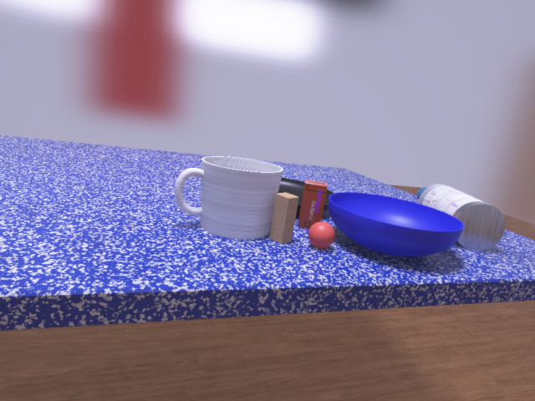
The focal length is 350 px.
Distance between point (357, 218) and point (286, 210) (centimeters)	7.9
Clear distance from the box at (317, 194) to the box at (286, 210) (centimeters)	5.4
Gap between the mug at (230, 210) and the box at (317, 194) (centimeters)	4.0
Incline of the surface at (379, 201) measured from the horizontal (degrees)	81
